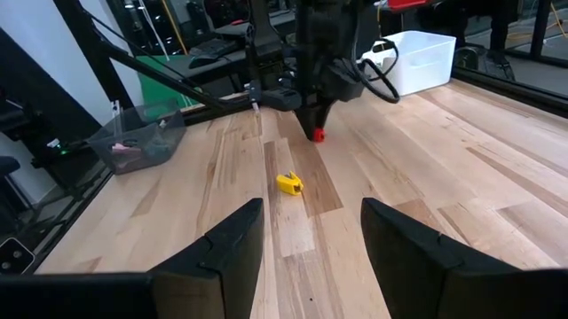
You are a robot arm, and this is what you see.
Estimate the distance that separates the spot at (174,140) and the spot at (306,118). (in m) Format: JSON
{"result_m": 0.319}
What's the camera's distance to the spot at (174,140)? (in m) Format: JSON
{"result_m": 0.618}
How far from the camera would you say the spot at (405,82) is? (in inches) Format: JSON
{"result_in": 21.6}
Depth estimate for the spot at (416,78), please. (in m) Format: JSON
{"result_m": 0.545}
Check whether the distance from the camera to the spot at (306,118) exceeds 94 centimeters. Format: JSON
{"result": false}
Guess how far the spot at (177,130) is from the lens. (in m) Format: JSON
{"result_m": 0.643}
